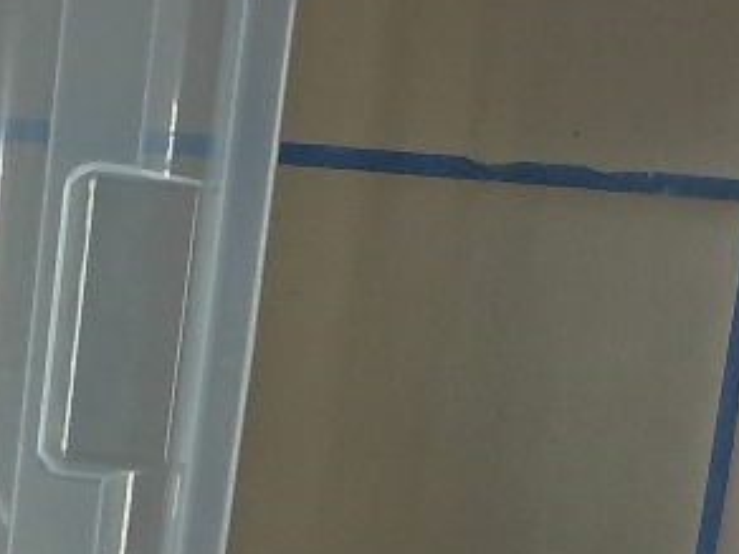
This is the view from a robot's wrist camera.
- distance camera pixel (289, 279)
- 51.2 centimetres
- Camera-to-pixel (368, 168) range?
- 51.0 centimetres
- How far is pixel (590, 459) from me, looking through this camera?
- 55.5 centimetres
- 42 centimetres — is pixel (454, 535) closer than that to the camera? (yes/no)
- no
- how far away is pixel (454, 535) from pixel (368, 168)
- 17.4 centimetres
